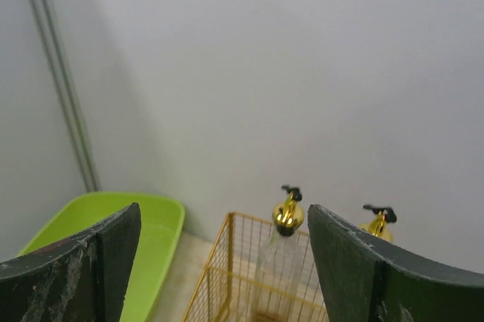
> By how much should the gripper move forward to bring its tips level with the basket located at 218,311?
6.5 centimeters from the fingertips.
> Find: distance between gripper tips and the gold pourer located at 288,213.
19.3 centimeters.
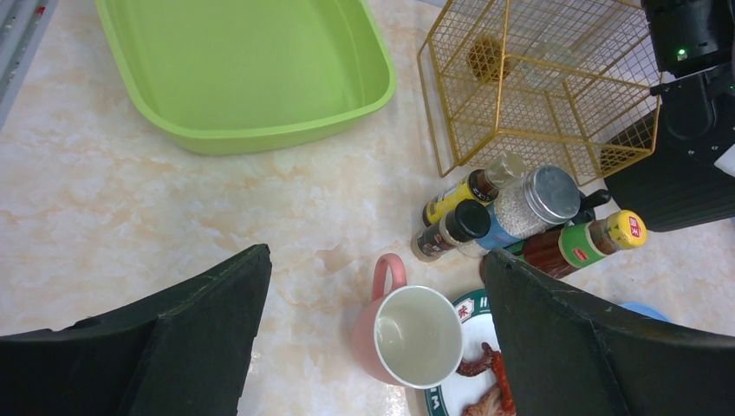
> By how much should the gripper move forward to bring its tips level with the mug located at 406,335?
6.5 centimeters from the fingertips.
